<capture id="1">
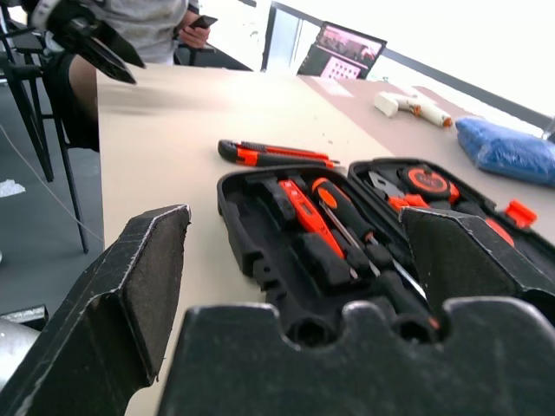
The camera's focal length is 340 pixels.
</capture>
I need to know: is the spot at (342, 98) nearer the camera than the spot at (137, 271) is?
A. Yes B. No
B
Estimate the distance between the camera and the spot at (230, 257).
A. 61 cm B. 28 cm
B
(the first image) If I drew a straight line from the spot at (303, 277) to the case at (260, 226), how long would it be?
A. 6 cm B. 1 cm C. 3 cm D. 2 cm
A
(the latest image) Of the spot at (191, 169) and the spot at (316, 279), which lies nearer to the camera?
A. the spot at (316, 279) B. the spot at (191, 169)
A
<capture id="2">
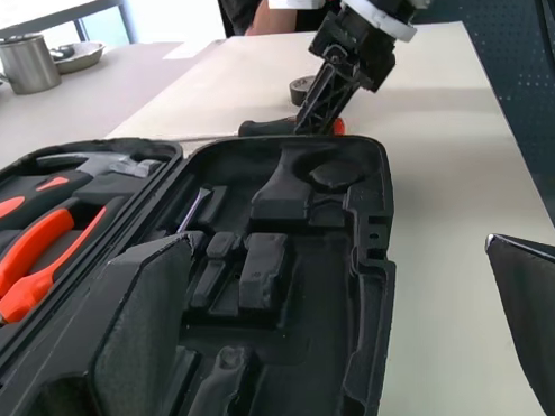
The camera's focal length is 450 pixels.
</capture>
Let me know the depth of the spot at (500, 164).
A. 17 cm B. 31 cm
B
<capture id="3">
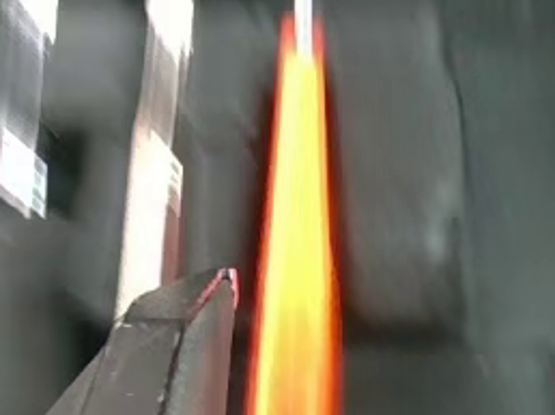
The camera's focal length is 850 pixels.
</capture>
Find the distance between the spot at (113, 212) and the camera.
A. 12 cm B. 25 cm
A
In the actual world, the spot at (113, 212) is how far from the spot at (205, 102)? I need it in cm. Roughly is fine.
2 cm
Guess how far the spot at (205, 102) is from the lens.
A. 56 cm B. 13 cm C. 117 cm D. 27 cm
B
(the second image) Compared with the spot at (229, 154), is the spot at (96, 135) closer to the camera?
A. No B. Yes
A
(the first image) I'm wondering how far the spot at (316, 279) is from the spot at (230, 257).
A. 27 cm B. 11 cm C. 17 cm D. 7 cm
D
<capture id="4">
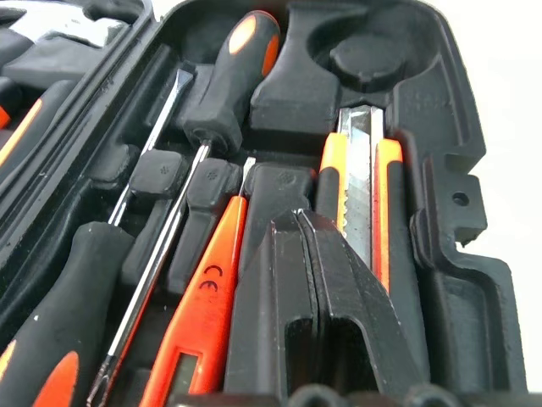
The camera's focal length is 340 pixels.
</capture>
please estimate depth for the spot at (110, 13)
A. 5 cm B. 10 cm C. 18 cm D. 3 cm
C
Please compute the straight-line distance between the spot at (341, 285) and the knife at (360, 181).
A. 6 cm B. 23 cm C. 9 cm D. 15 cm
A
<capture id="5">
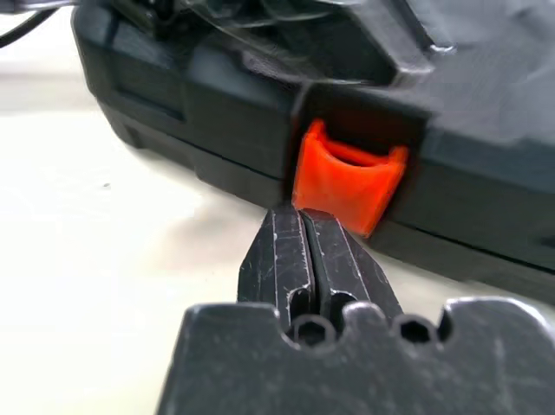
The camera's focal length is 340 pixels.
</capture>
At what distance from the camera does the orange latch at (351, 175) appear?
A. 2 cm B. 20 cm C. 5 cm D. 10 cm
D
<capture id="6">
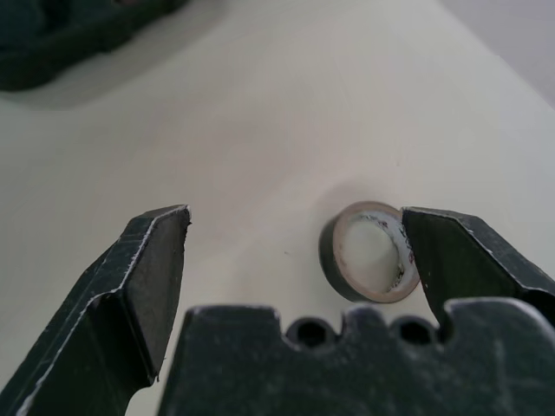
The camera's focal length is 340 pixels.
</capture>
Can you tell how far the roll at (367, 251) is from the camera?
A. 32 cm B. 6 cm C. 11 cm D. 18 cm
D
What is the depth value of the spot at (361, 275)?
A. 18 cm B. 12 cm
A
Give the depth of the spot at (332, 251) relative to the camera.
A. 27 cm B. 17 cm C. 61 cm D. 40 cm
B
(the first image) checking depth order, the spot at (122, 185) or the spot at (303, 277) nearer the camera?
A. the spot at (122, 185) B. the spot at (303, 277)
B
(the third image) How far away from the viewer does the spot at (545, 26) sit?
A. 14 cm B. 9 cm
A
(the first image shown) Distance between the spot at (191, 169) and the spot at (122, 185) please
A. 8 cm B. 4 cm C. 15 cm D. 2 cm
A
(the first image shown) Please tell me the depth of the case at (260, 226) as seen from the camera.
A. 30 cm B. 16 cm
A
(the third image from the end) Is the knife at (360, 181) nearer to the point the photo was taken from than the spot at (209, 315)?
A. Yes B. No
B
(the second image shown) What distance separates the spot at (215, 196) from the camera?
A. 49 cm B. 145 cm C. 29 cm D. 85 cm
C
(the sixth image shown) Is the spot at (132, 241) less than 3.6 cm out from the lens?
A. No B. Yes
A
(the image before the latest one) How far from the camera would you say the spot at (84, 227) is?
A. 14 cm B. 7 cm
A
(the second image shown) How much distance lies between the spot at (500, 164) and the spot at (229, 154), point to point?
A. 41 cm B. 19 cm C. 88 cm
B
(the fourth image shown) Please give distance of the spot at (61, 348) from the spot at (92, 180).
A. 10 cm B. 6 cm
B
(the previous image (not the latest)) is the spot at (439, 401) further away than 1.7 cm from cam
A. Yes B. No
A
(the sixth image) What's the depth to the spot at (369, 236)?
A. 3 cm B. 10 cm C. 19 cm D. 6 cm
C
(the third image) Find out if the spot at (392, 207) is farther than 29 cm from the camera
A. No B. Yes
A
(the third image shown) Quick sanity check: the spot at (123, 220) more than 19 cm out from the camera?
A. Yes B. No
B
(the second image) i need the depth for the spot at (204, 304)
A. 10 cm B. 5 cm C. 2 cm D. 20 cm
D
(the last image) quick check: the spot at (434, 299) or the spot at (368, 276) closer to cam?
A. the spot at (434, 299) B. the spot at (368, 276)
A
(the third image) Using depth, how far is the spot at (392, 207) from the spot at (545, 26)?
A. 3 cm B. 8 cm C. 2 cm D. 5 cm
D
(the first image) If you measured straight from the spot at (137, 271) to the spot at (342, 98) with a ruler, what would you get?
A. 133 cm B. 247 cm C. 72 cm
C
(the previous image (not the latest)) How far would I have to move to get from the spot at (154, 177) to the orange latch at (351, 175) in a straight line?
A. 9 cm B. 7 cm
A
